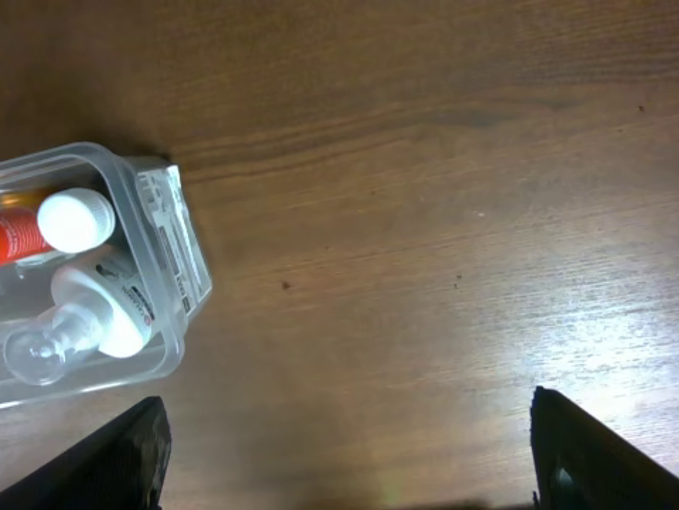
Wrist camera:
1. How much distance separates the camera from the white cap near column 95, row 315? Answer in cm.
23.6 cm.
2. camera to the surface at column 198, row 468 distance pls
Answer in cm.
39.2 cm.
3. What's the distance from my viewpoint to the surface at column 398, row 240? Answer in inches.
13.0 in.
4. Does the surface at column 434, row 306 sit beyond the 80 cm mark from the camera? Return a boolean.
False
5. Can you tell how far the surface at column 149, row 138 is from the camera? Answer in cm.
32.0 cm.
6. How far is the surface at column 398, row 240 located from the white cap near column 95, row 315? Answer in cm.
19.7 cm.
